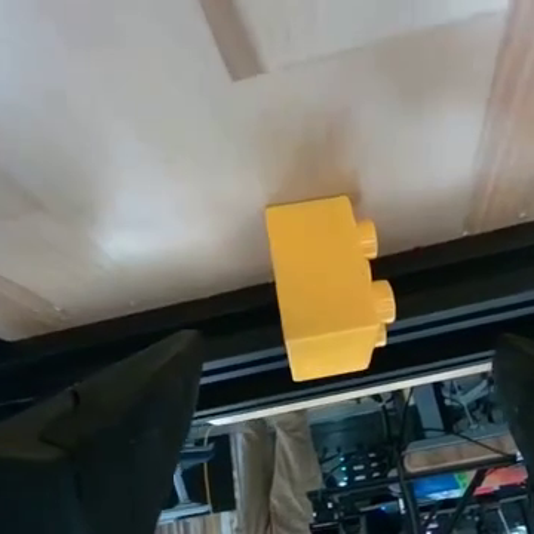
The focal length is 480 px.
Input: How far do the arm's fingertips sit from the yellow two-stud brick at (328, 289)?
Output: The fingertips are 1.7 cm from the yellow two-stud brick at (328, 289).
